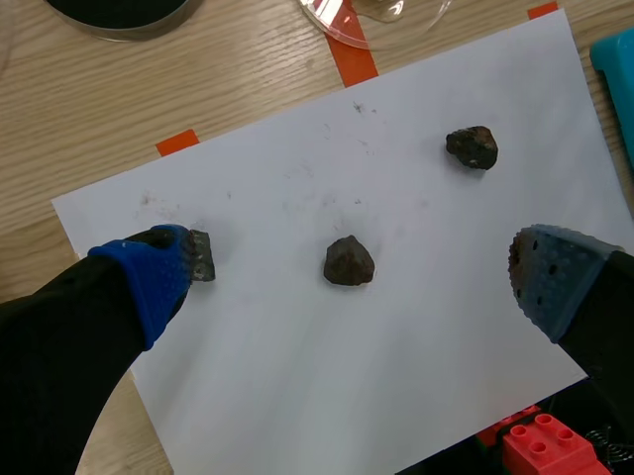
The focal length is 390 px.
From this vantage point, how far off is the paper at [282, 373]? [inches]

8.2in

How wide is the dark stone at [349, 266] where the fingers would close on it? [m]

0.024m

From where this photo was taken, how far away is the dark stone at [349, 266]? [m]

0.193m

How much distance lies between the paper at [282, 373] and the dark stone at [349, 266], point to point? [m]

0.069m

